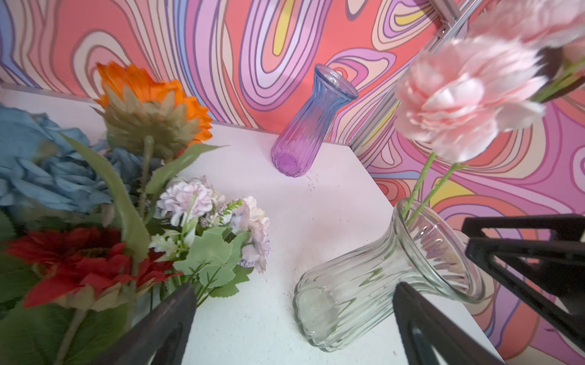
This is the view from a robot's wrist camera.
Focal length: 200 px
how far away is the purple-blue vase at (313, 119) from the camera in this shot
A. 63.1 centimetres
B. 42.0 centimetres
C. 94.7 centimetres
B
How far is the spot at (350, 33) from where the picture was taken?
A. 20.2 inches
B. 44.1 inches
A
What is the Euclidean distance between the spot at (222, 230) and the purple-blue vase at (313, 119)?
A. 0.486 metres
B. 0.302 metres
B
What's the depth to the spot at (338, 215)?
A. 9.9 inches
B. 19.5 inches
B
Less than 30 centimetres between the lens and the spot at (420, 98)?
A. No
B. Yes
B
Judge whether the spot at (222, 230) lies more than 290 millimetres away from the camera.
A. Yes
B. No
B
